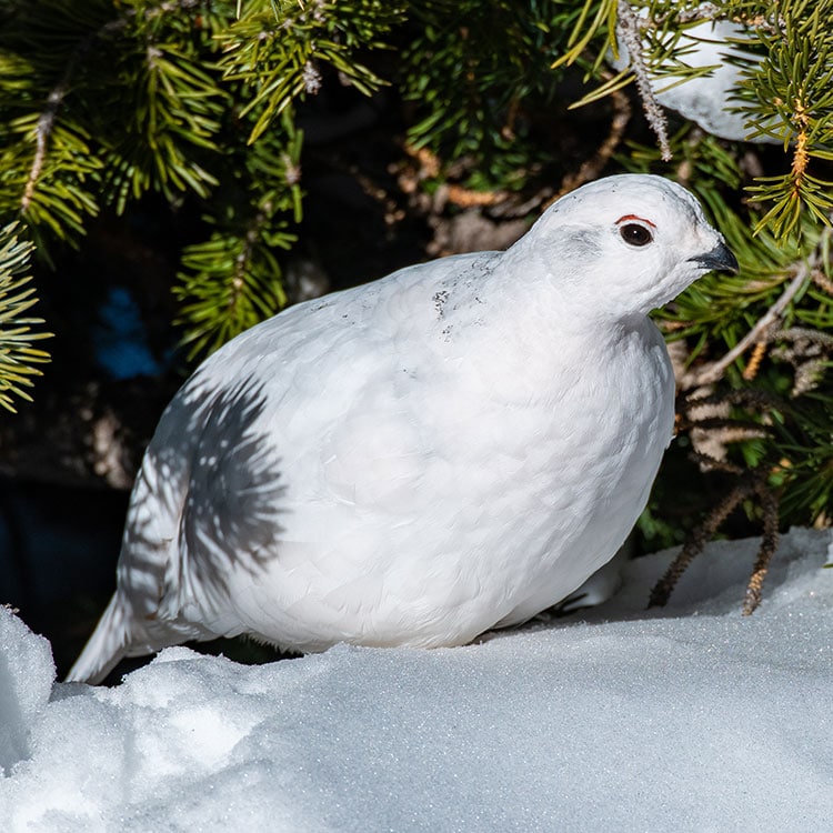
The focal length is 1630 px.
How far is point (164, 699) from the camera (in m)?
0.54
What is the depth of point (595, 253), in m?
0.57
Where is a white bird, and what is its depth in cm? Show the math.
Location: (419, 441)
Edge pixels: (69, 674), (730, 252)
Span in the image = √((730 - 69)² + (674 - 252)²) = 784 px
Physical span ≈ 29.0 cm
Depth = focal length × physical span / span in the image = 1630 × 29.0 / 784 = 60.3 cm
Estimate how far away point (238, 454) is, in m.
0.63
